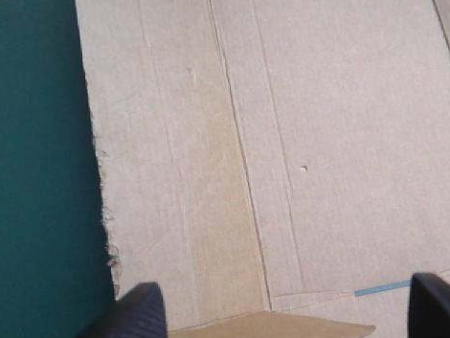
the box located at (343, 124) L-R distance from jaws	0.05m right
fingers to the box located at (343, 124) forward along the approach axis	0.24m
